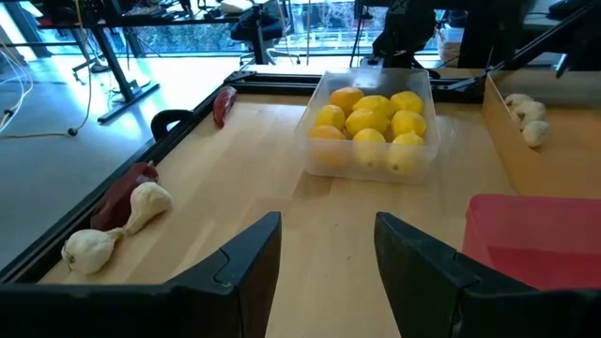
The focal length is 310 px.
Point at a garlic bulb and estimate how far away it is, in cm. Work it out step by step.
Location: (151, 201)
Opposite edges: (132, 194), (150, 218)
Size in the image = √((150 − 132)² + (218 − 194)²) = 30 px
Actual size ≈ 3.7 cm
Depth = focal length × actual size / size in the image = 310 × 3.7 / 30 = 38.2 cm
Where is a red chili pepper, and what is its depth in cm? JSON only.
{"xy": [226, 97], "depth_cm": 61.0}
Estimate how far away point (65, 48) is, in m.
3.625
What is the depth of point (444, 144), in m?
0.475
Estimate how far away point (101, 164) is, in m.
2.083
